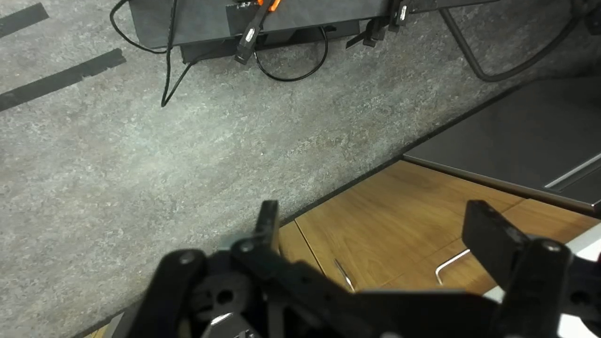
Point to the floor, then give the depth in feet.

(155, 162), 4 ft

